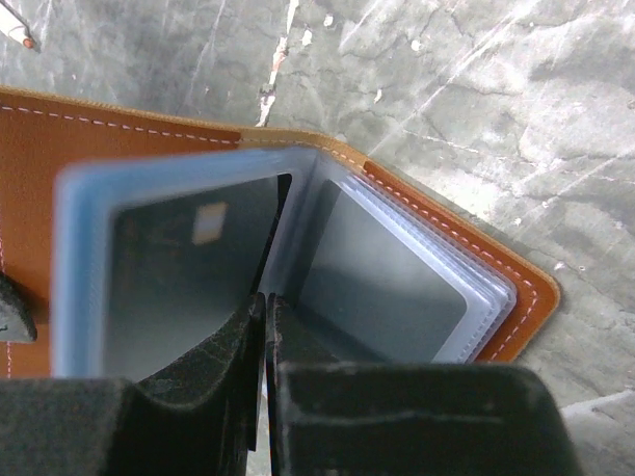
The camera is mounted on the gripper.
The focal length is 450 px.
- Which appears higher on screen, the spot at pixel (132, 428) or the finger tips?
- The finger tips are higher in the picture.
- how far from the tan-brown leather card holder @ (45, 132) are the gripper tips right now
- Around 8.1 centimetres, I'd say.
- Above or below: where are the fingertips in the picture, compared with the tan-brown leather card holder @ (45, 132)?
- The fingertips appear below the tan-brown leather card holder @ (45, 132) in the picture.
